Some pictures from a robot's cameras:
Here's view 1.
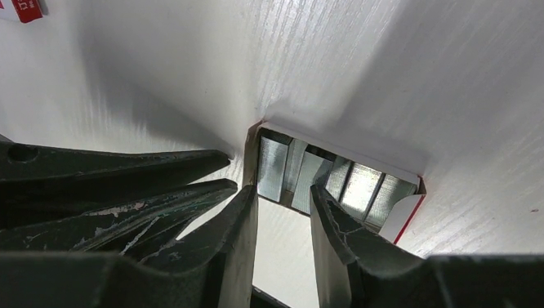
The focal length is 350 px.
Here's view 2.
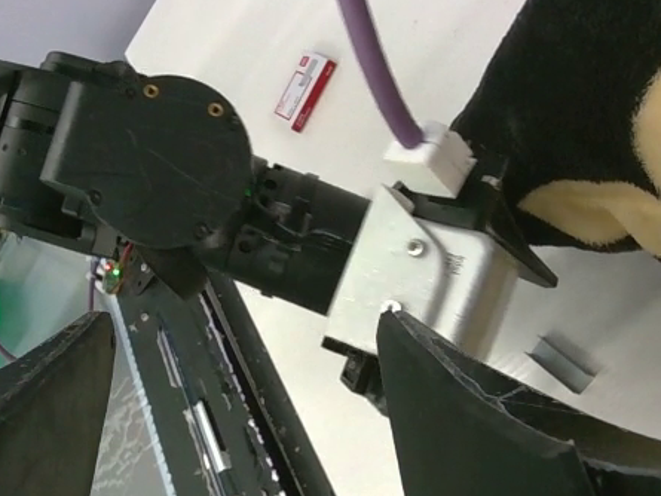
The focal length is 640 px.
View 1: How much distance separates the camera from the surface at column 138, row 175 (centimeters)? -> About 15.2 centimetres
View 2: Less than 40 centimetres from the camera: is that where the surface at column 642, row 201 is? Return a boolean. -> True
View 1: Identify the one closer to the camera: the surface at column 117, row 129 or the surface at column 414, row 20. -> The surface at column 414, row 20
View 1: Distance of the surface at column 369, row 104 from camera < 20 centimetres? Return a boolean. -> True
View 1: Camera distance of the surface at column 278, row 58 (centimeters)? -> About 12.8 centimetres
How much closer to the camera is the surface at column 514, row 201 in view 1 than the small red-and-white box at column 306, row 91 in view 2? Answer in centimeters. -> 44.0 centimetres
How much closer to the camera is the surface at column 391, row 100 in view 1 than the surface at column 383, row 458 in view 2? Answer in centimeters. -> 31.3 centimetres
